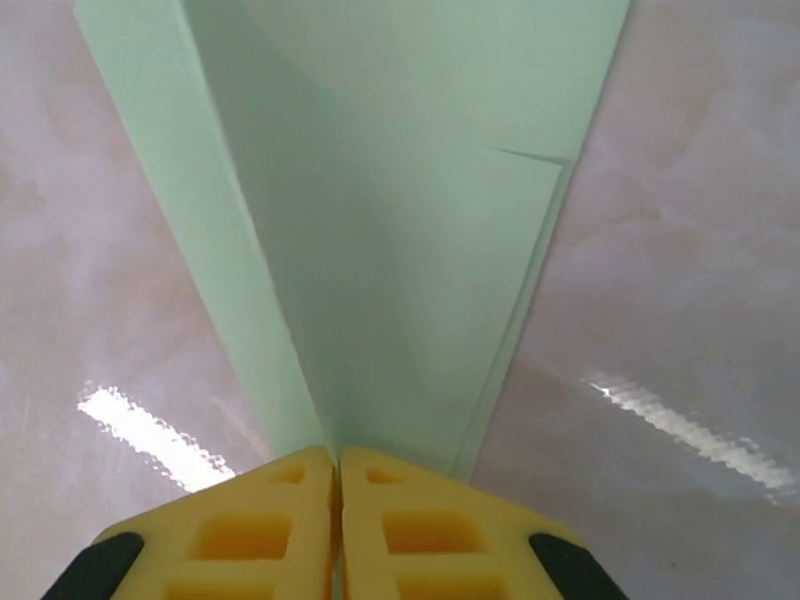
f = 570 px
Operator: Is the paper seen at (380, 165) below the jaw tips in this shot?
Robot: No.
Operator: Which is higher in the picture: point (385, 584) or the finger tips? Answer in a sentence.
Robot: In the picture, the finger tips appear higher than point (385, 584).
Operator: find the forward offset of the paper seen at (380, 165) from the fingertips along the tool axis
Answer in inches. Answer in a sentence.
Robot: Projected onto the approach axis, the distance from the fingertips to the paper seen at (380, 165) comes to 0.9 in.
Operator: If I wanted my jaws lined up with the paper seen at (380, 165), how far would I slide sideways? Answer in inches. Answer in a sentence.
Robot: The lateral move that lines the hand up with the paper seen at (380, 165) is 0.3 in to the right.
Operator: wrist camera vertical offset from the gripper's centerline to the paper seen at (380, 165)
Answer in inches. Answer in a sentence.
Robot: In tool coordinates, the vertical delta from the gripper's pointing axis to the paper seen at (380, 165) is 1.8 in up.
